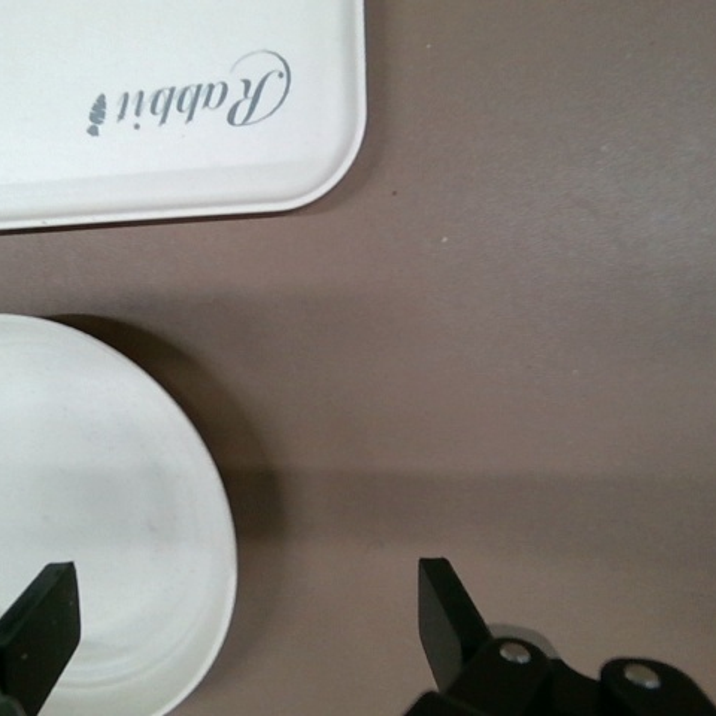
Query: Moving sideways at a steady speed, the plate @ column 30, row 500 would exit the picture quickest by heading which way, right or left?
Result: left
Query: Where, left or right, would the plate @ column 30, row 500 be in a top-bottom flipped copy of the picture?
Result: left
